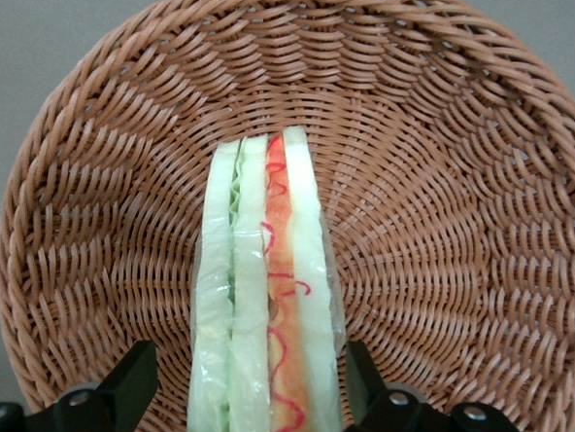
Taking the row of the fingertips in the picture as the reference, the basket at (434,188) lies above it.
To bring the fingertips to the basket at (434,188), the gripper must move 9.7 cm right, 6.8 cm up and 5.5 cm forward.
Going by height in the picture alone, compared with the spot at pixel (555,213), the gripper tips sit lower.
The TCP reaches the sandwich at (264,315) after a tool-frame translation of 0.6 cm right, 3.0 cm up and 3.3 cm back.
